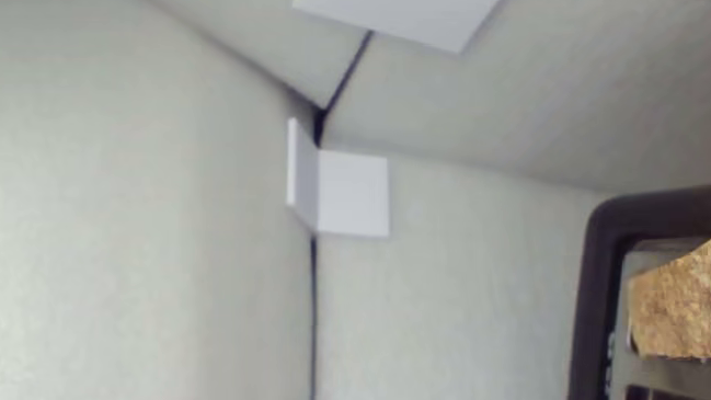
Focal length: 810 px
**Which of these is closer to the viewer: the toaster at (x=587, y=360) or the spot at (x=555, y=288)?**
The toaster at (x=587, y=360)

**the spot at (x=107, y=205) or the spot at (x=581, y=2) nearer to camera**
The spot at (x=107, y=205)

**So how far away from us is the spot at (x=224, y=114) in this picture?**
0.577 m

